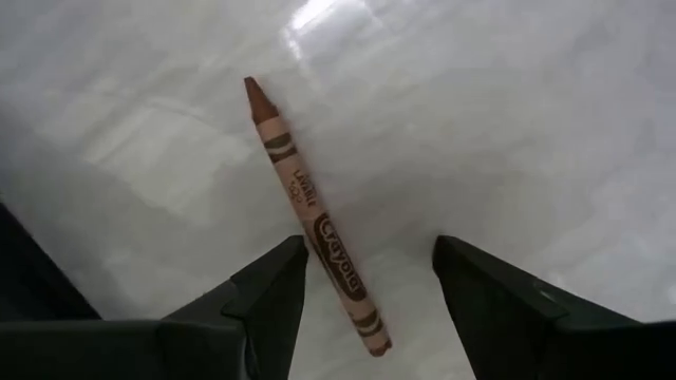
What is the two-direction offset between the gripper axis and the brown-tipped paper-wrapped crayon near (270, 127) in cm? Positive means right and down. [-3.0, -4.0]
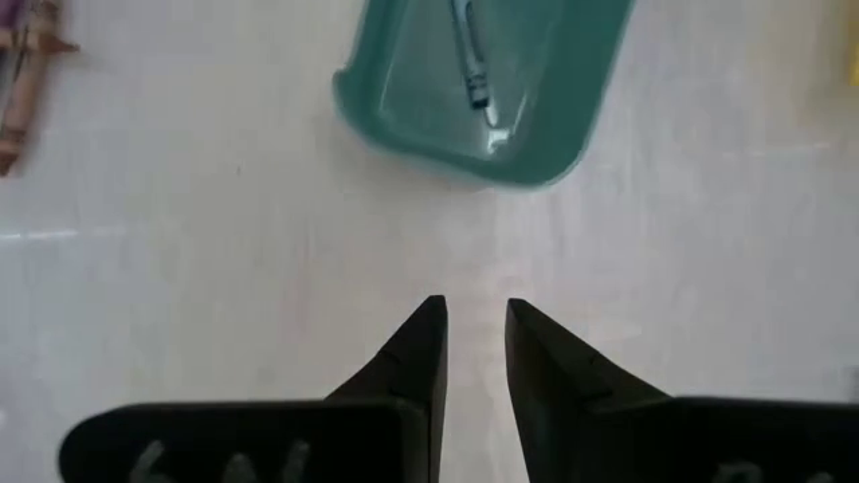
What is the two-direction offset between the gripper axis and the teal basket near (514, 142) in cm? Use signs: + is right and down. [2.9, -2.7]
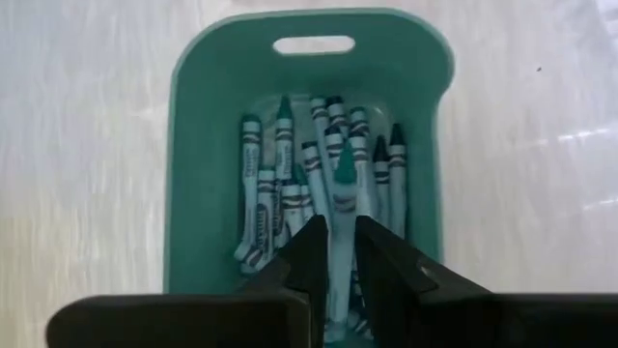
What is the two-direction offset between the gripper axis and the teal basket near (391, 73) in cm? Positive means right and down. [2.5, -5.1]
